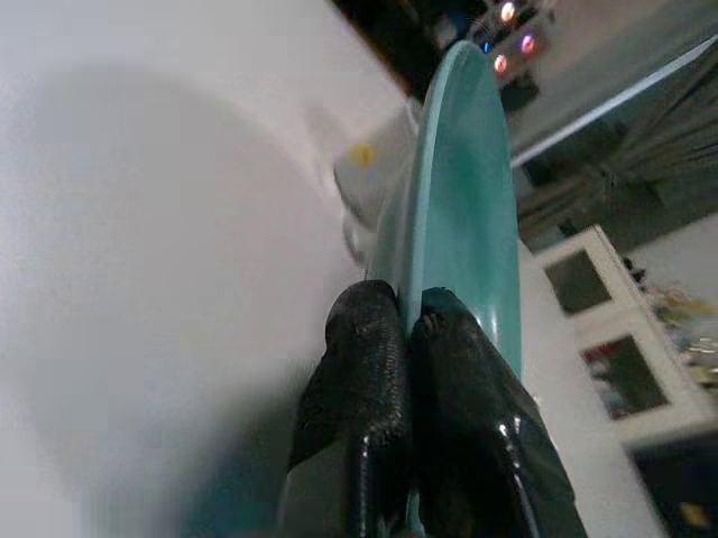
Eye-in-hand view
Estimate the true distance between point (292, 77) and the plate at (459, 191). Answer in centimetres. Reply in plain English.
It's about 24.2 cm.
Determine whether the plate at (459, 191) is positioned at a distance of less than 30 cm from the camera.
Yes
Which one is closer up, point (424, 303) or point (106, 464)? Reply in plain English.
Looks like point (424, 303).
